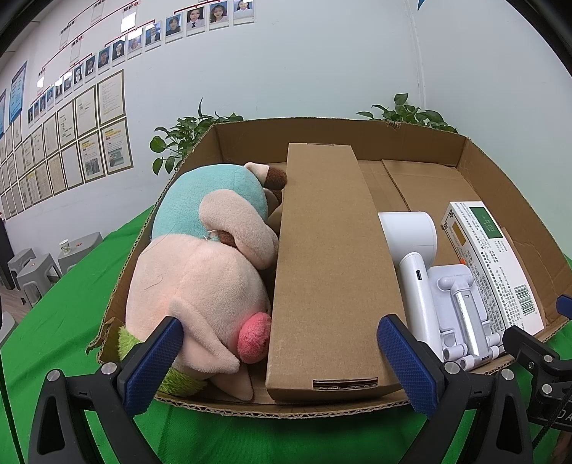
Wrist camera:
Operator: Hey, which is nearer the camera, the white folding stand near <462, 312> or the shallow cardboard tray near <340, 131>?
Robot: the white folding stand
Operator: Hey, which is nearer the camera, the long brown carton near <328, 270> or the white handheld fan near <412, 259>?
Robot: the long brown carton
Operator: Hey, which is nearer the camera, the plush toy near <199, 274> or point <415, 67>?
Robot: the plush toy near <199, 274>
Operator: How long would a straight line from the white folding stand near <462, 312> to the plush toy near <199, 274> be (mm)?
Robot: 209 millimeters
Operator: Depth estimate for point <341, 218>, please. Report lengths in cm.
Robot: 18.0 centimeters
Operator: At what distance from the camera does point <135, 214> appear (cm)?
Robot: 126.6 centimeters
